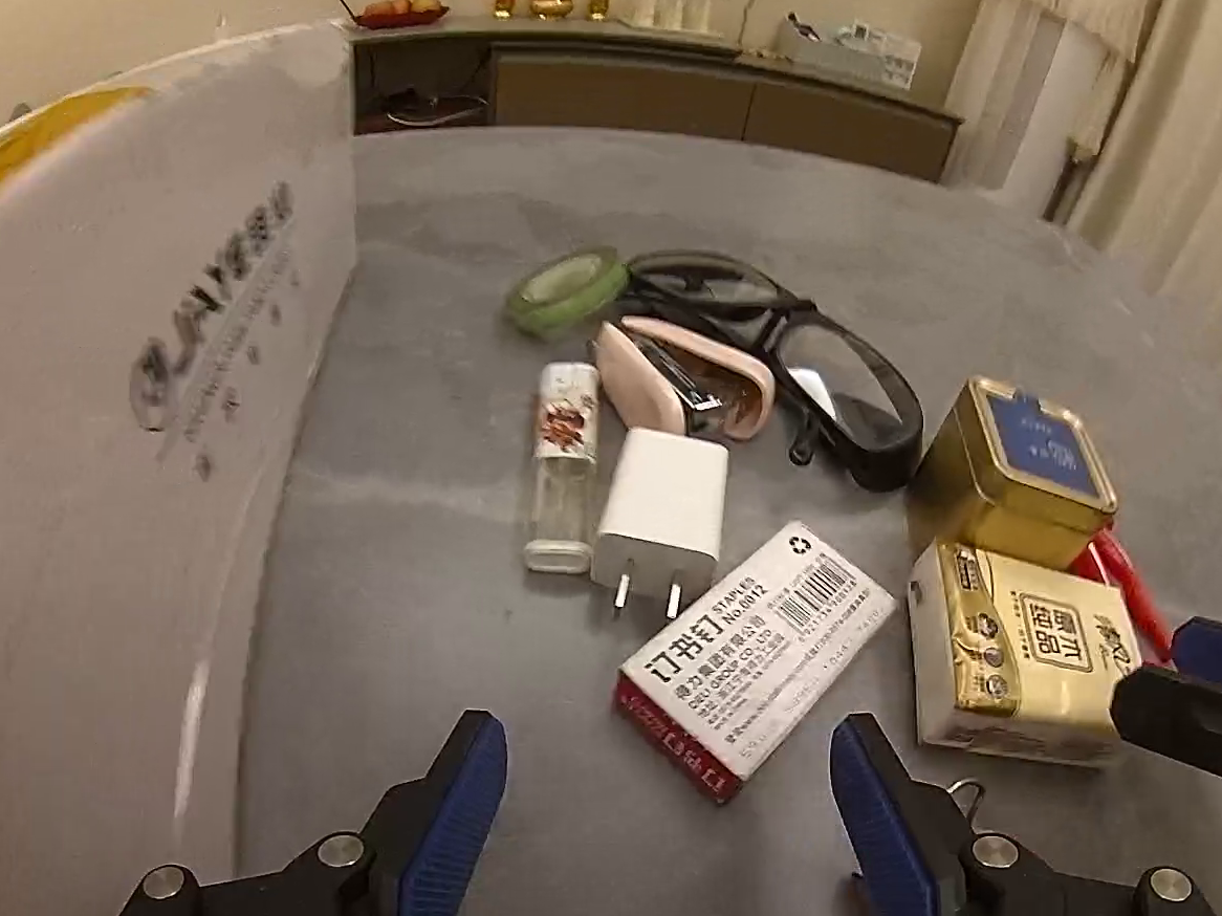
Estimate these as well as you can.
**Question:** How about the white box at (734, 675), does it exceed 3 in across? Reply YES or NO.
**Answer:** NO

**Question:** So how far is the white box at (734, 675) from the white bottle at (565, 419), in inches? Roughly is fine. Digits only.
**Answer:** 4

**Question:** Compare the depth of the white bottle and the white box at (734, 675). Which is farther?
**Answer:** white bottle

